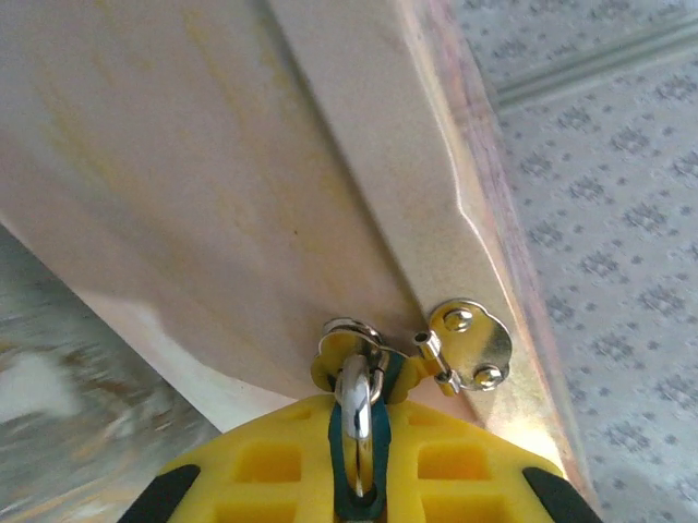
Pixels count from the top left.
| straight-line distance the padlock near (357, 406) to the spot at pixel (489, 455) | 2.3 cm |
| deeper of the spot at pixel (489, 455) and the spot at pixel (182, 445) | the spot at pixel (182, 445) |
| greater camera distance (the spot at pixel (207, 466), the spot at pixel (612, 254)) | the spot at pixel (612, 254) |
